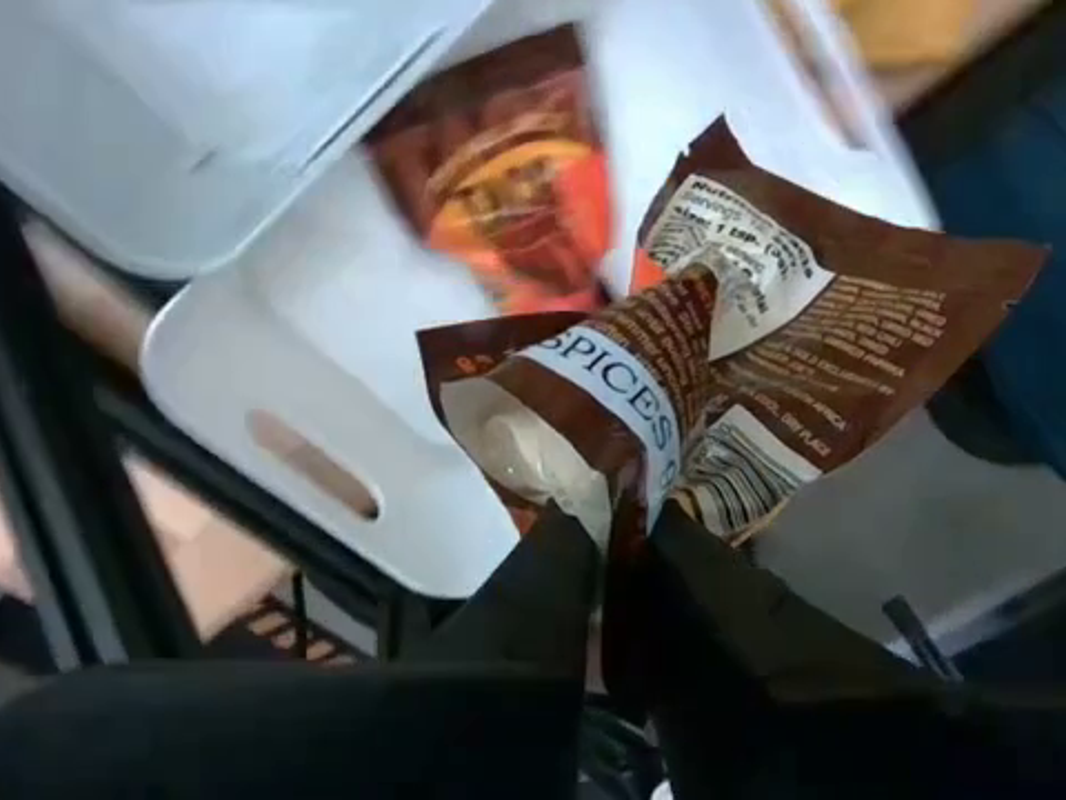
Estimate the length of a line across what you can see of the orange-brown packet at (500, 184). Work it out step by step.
Physical size: about 7.2 cm
Endpoints: (400, 206), (604, 162)
Size in pixels = sqrt((604 - 400)^2 + (206 - 162)^2) = 209 px
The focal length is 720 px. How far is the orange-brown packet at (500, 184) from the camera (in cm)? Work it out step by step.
Depth = focal length * physical size / size in pixels = 720 * 7.2 / 209 = 24.8 cm
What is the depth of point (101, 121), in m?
0.20
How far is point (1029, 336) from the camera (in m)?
0.50
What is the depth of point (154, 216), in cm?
19.3
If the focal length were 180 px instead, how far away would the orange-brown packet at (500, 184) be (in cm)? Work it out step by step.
Depth = focal length * physical size / size in pixels = 180 * 7.2 / 209 = 6.2 cm
